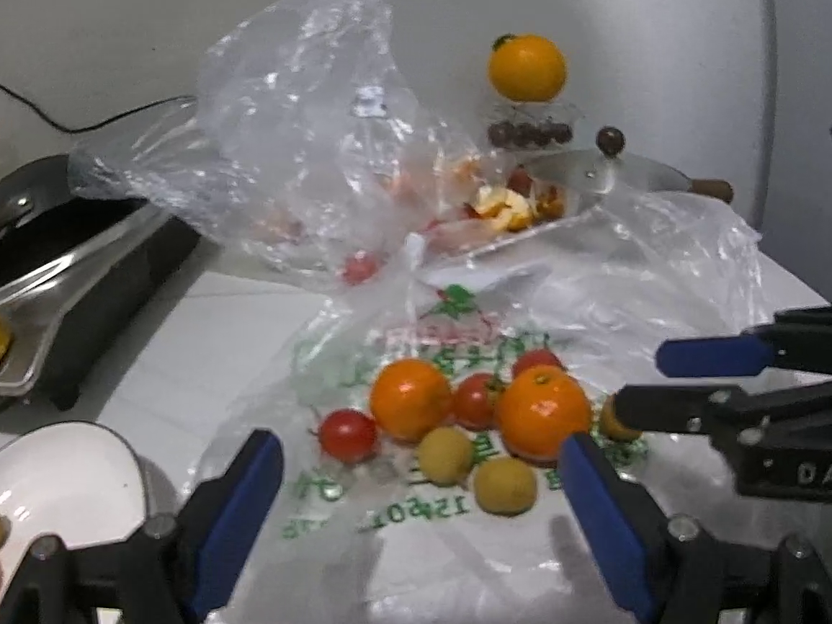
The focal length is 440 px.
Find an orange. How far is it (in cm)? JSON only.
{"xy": [410, 400], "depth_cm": 19.9}
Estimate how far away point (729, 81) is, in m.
0.560
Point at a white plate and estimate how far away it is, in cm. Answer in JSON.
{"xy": [73, 481], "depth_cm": 18.5}
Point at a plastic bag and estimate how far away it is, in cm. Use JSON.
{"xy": [305, 156], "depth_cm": 32.2}
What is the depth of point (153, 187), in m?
0.353
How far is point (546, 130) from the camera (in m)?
0.503
